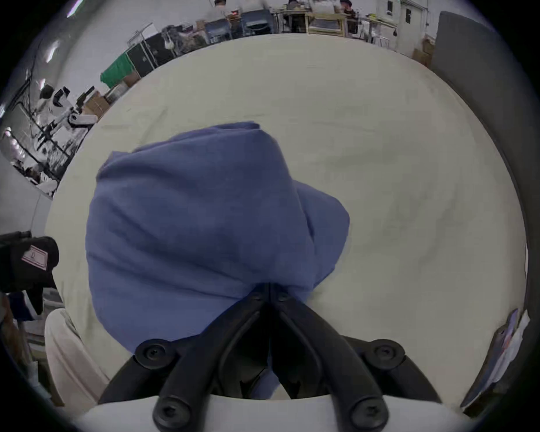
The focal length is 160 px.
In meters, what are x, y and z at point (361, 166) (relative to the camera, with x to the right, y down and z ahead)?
(0.089, -0.048, 0.141)

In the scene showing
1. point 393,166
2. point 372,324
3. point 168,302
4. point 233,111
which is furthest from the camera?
point 233,111

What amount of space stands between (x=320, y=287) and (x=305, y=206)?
6.2 centimetres

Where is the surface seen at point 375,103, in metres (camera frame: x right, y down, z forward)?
(0.164, -0.175, 0.182)

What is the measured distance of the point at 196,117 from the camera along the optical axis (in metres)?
0.211

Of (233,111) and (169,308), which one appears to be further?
(233,111)

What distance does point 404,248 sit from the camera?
0.350ft

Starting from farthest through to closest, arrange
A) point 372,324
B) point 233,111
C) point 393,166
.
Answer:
point 233,111, point 393,166, point 372,324

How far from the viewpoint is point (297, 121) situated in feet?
0.573

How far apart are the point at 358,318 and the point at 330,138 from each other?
17.1 cm

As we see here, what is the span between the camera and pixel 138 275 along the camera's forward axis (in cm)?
16.1

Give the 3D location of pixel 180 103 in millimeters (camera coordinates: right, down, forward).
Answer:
(-178, -225, 248)

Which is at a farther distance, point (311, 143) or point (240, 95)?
point (240, 95)

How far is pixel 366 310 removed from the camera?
0.096 meters

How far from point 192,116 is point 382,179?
0.901 feet

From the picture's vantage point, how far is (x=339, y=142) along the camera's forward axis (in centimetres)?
15.6

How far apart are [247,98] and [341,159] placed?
17.5 cm

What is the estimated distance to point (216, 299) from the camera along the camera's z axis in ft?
0.506

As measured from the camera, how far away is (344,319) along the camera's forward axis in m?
0.096

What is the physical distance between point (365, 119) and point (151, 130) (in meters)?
0.349

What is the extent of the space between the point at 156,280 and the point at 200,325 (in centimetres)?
7.7

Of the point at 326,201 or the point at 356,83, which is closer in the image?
the point at 326,201

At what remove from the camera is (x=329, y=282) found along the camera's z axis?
0.109 m
